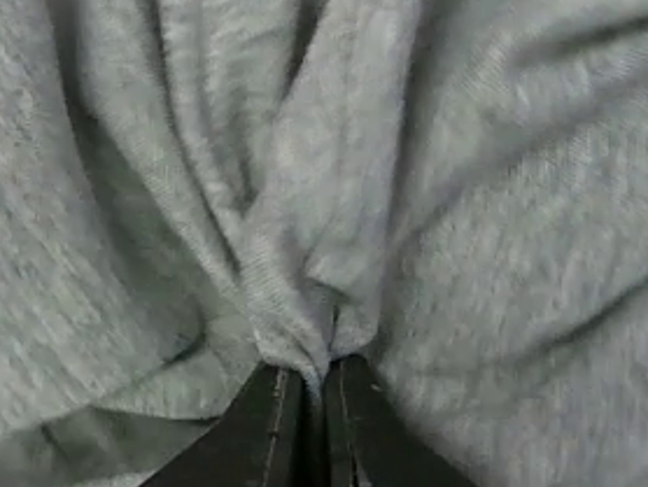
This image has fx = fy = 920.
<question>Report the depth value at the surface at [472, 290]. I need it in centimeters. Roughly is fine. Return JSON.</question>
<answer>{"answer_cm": 13}</answer>
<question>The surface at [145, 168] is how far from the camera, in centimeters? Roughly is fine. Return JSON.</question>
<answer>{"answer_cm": 13}</answer>
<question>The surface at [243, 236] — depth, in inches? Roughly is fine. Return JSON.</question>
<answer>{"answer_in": 5}</answer>
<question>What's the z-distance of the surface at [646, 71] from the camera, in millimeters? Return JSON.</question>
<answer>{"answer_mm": 130}</answer>
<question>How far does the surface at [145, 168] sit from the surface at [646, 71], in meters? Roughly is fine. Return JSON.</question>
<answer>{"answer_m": 0.07}</answer>
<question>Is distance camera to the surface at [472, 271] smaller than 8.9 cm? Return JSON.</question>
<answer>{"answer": false}</answer>
